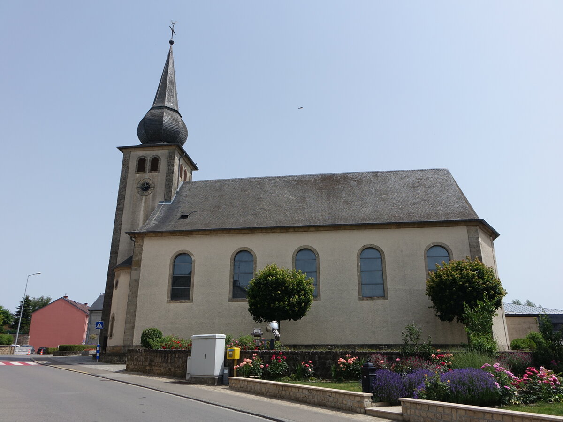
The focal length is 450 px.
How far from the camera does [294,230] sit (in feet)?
77.8

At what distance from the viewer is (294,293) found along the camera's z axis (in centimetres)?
2000

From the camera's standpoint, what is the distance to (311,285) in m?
20.7

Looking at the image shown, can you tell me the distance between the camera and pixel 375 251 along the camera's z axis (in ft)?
75.2

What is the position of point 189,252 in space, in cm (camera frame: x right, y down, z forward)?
(-495, 224, 2427)

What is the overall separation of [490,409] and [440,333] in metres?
14.1

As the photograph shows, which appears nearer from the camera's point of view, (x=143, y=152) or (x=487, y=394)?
(x=487, y=394)

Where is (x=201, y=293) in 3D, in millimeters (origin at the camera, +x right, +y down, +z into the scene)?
(-4183, 4280, 23359)

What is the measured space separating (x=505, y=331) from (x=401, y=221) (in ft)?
23.9

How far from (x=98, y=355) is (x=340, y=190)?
17260 millimetres

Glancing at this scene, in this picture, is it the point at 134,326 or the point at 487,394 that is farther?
the point at 134,326

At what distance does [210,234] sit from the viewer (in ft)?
79.9

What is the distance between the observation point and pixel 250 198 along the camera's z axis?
27.2m

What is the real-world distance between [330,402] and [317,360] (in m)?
3.62

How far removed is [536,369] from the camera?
37.8 ft

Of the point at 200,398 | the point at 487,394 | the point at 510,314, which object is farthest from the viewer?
the point at 510,314

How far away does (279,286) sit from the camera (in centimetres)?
1995

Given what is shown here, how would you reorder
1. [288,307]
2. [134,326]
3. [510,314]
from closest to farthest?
[288,307]
[134,326]
[510,314]

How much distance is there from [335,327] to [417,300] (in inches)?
165

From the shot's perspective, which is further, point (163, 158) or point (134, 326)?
point (163, 158)

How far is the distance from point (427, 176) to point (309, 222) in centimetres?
841

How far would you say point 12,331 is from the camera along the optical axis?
7875 cm

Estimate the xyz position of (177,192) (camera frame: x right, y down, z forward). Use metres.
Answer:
(-6.74, -1.23, 29.14)
